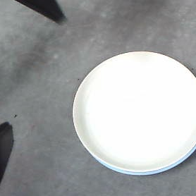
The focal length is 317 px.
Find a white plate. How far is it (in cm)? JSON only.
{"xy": [141, 109], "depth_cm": 50.7}
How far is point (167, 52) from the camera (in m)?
0.58
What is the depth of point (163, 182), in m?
0.44
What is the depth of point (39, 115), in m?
0.54
